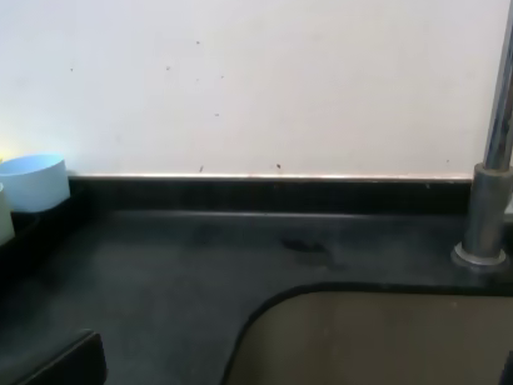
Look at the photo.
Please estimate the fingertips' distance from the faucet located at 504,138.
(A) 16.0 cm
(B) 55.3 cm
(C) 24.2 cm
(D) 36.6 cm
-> D
